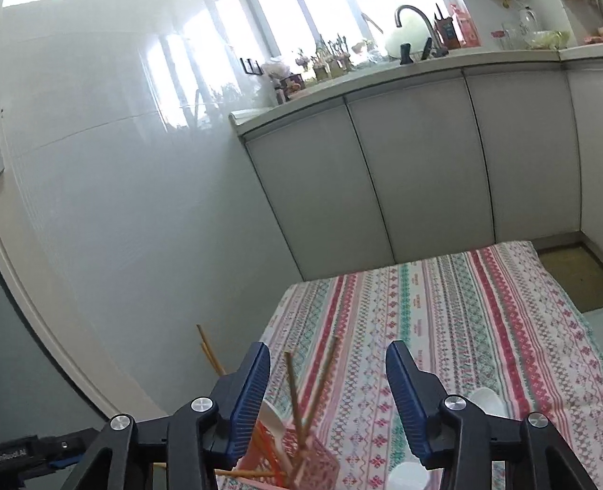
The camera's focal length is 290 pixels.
The pink holder @ (309,475) and the striped worktop @ (493,319): which is further from the camera? The striped worktop.
For point (415,431) and point (349,356), which is farther from the camera? Point (349,356).
depth check: point (327,124) beyond point (148,216)? (yes/no) Yes.
what is distance between the pink holder @ (309,475) and the striped worktop @ (493,319) Approx. 14.4 inches.
I want the one farther from the camera, point (386,252) or point (223,479). Point (386,252).
How far apart are point (386,252) and point (127,402) in real space, point to point? Approx. 38.7 inches.
In this picture, how far from the camera is point (127,402)? Approx. 13.5 inches.
